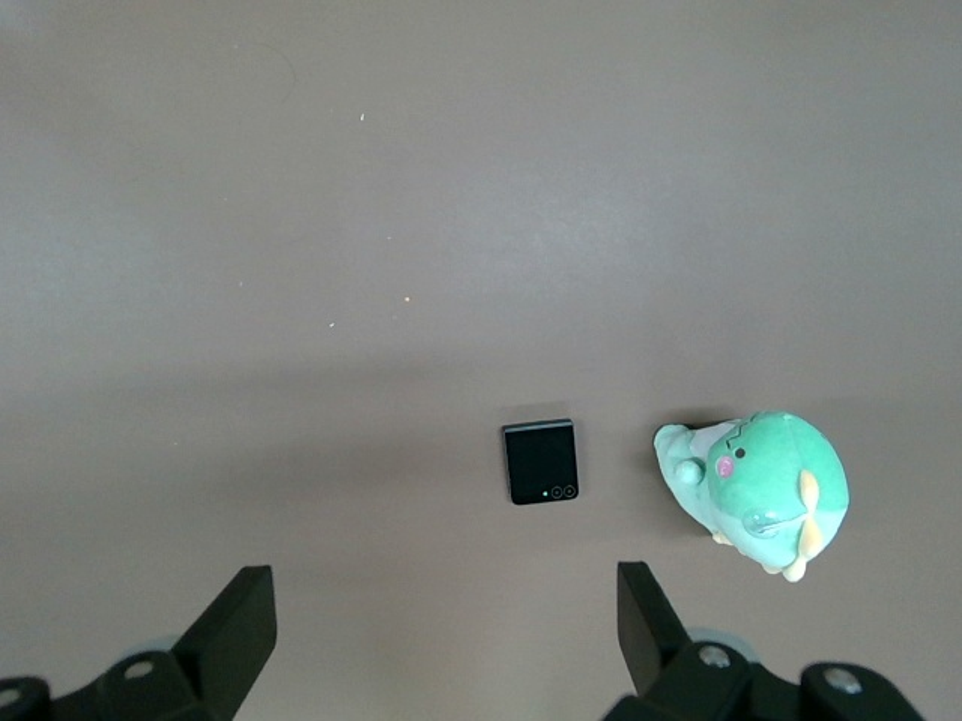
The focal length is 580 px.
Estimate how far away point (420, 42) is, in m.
0.553
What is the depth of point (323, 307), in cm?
58.4
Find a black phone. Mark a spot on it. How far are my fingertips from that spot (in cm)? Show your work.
Where the fingertips would meet: at (446, 574), depth: about 16.4 cm
Black phone: at (538, 449), depth: about 59.5 cm
Ahead = object depth - fingertip depth = 59.5 - 16.4 = 43.1 cm
Right of the fingertips: about 6.6 cm
Down from the fingertips: about 2.9 cm
Distance = sqrt(ahead^2 + right^2 + down^2) = sqrt(43.1^2 + 6.6^2 + 2.9^2) = 43.7 cm
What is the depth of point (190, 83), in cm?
55.4
